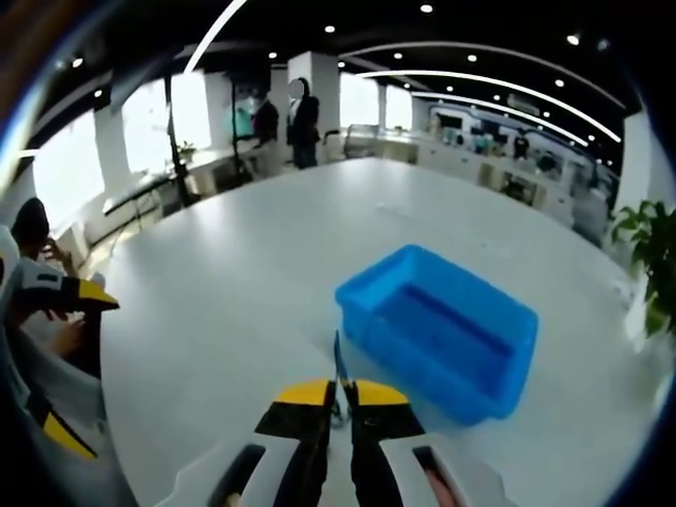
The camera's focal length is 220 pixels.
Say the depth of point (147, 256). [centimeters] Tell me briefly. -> In this image, the depth of point (147, 256) is roughly 34.1cm.
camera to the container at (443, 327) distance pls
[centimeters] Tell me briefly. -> The distance between the lens and the container at (443, 327) is 21.5cm.
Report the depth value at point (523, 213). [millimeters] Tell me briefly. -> Point (523, 213) appears at a camera distance of 535mm.
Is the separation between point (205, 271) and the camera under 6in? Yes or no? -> No.
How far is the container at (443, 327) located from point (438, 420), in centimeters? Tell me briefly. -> A straight line from the container at (443, 327) to point (438, 420) would be 10.1cm long.
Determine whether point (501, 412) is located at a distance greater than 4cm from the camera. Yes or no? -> Yes.
